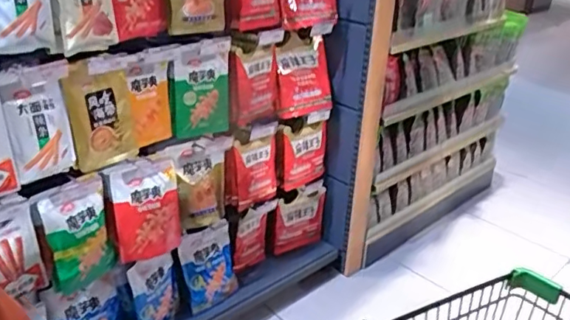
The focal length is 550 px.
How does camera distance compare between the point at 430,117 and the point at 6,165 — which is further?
the point at 430,117

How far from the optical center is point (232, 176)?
1.759 metres

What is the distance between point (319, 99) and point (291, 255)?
620 mm

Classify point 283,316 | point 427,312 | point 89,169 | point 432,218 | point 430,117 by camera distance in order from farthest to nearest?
point 432,218 → point 430,117 → point 283,316 → point 89,169 → point 427,312

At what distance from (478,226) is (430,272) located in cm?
47.2

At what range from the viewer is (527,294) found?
104.2cm

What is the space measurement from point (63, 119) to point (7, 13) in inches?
10.74

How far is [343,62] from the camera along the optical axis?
185.8 centimetres

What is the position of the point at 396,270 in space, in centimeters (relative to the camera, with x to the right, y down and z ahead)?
(44.2, 43.9, 218.0)

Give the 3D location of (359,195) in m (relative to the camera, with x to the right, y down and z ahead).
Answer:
(0.275, 0.130, 2.043)

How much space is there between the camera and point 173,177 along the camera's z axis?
159.5cm

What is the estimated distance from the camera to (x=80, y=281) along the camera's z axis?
4.655 ft

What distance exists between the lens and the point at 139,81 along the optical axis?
1.459 meters

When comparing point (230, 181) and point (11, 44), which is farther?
point (230, 181)

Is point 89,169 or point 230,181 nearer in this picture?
point 89,169

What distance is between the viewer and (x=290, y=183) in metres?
1.946

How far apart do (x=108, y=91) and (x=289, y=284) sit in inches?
40.45

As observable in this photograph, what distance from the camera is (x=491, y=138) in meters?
2.747

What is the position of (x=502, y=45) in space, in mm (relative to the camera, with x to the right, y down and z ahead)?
(1004, -530, 2547)

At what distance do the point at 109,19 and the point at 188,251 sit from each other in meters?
0.767

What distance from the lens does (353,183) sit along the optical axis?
2.023 meters

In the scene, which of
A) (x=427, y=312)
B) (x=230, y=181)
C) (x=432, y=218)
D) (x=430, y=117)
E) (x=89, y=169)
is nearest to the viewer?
(x=427, y=312)

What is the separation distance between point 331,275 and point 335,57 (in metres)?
0.840
